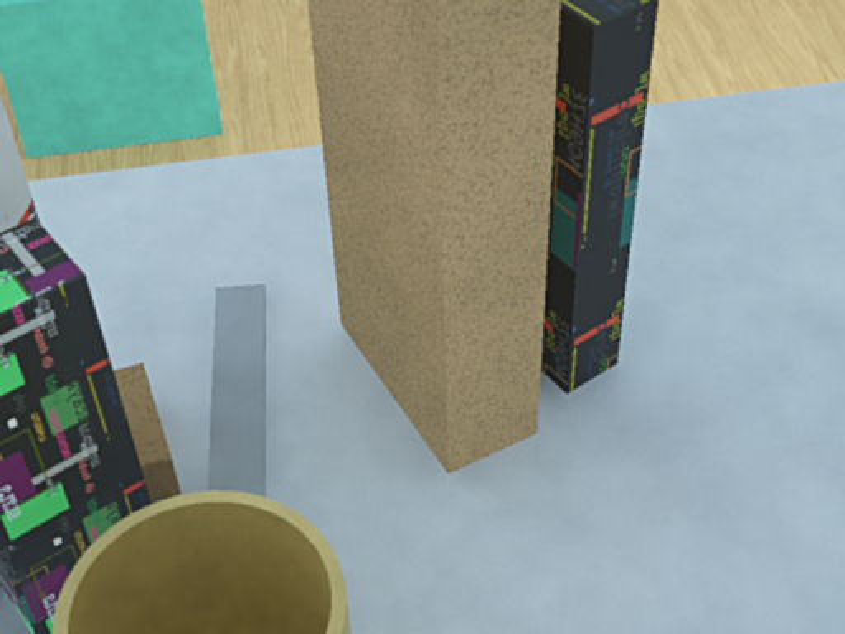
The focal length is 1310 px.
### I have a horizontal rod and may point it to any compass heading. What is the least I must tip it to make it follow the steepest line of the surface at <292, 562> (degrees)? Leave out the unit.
90

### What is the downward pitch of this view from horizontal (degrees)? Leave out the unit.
45

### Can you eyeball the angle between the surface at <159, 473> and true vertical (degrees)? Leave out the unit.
0

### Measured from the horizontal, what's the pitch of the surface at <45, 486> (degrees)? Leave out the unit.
90

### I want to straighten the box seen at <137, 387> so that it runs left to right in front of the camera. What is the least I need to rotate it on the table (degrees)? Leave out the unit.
70

